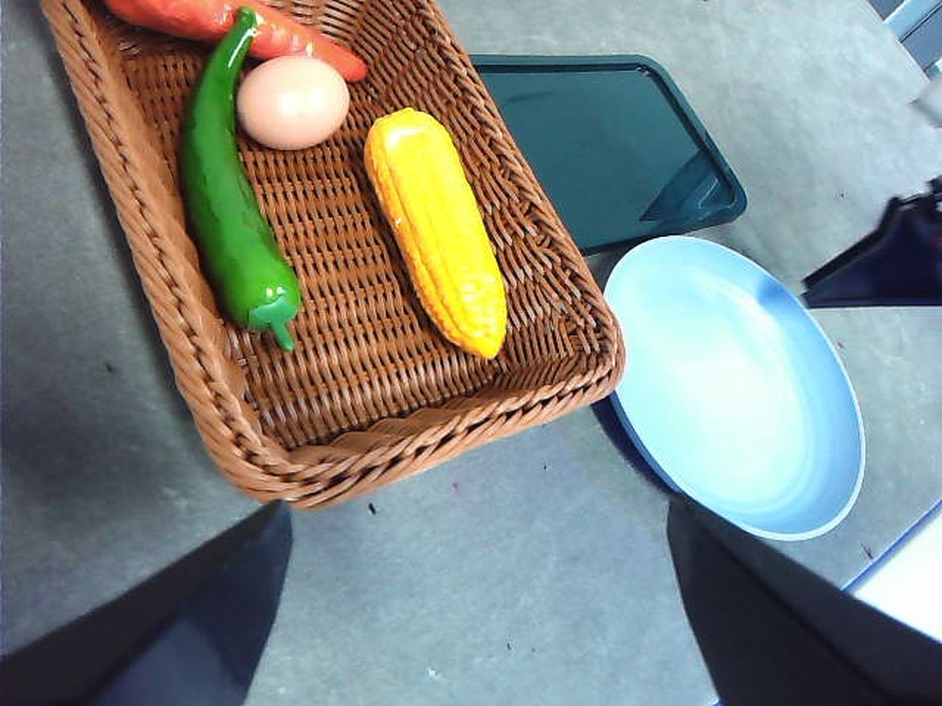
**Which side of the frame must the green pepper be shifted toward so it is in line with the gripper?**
right

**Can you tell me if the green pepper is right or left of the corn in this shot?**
left

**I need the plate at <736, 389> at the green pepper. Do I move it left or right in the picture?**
left

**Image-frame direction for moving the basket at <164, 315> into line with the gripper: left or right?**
right

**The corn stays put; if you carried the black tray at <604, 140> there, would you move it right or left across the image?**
left

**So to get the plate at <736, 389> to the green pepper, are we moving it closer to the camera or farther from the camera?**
closer

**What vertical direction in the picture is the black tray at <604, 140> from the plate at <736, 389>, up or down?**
up

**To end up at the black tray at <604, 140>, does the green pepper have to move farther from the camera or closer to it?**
farther

